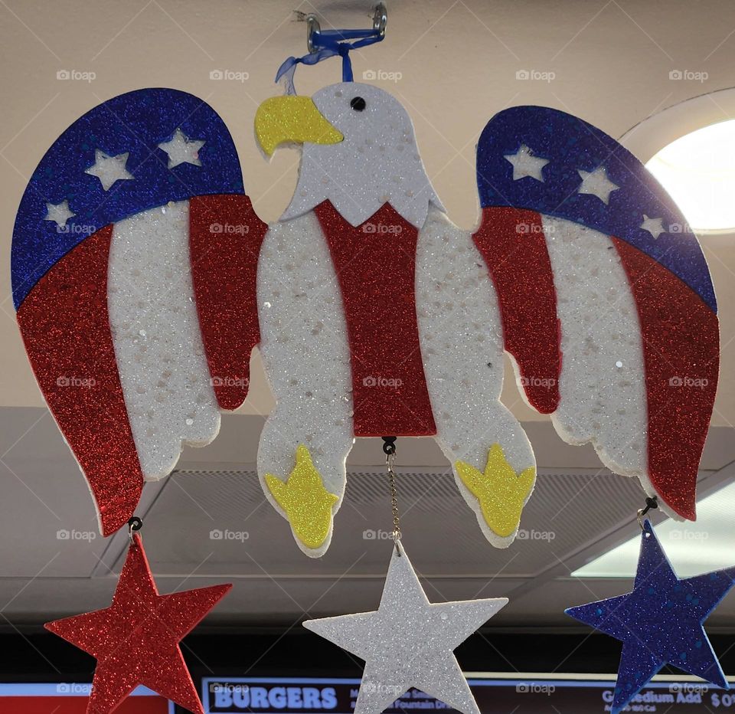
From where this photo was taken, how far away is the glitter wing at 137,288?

33.0 in

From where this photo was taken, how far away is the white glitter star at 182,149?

33.4 in

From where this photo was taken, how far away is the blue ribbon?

35.2 in

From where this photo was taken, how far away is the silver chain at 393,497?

34.1 in

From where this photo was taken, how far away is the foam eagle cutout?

33.7 in

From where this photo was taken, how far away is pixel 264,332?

33.3 in

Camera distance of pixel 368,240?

34.0 in

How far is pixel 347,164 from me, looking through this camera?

34.0 in

